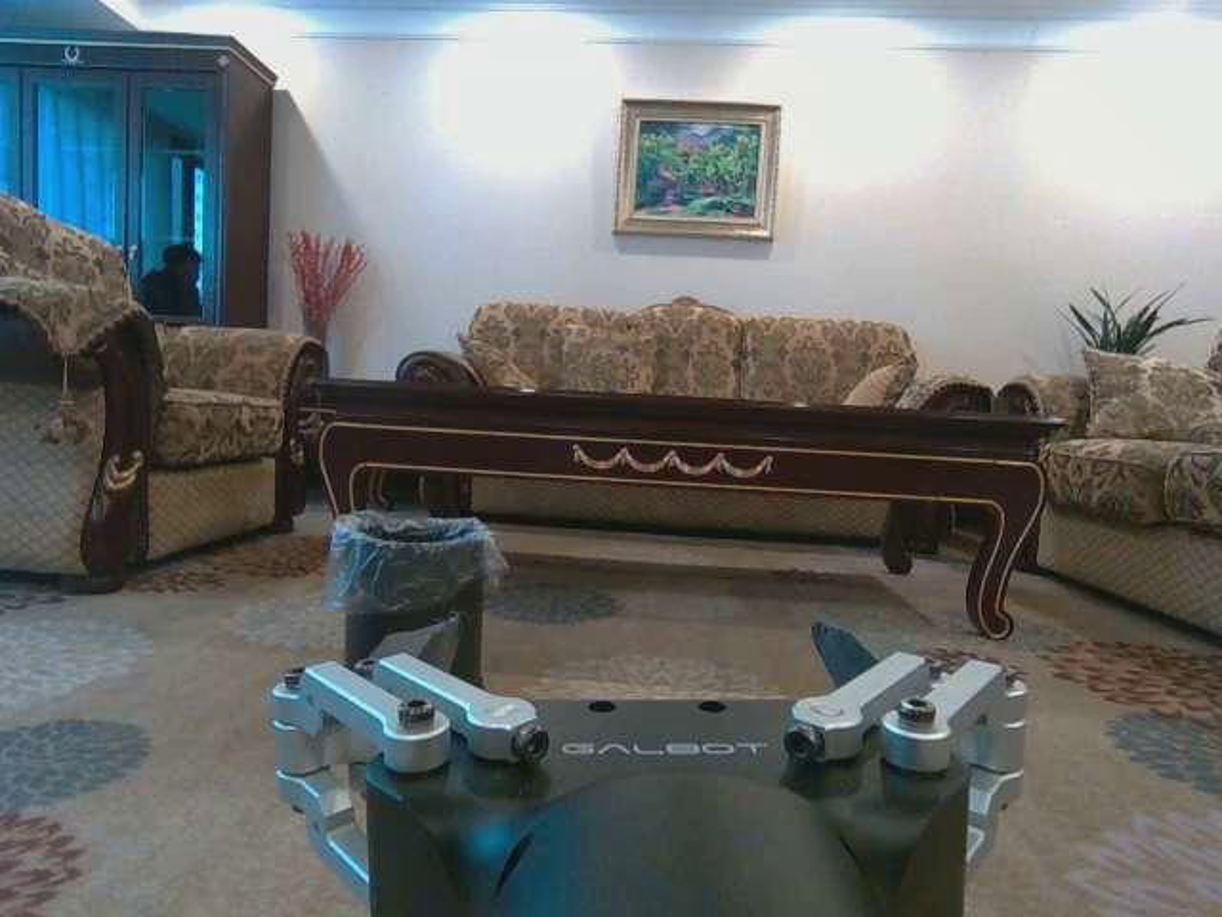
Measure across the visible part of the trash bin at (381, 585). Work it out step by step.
Actual size ~ 24.0 cm
Edge pixels: (327, 577), (481, 602)
Size in pixels = sqrt((481 - 327)**2 + (602 - 577)**2) = 156 px
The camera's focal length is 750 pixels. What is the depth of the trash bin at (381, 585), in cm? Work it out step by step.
Depth = focal length * actual size / size in pixels = 750 * 24.0 / 156 = 115.4 cm
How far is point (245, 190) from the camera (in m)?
3.652
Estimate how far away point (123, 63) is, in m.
3.463
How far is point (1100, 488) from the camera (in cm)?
203.2
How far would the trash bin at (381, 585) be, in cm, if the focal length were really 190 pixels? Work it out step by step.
Depth = focal length * actual size / size in pixels = 190 * 24.0 / 156 = 29.2 cm
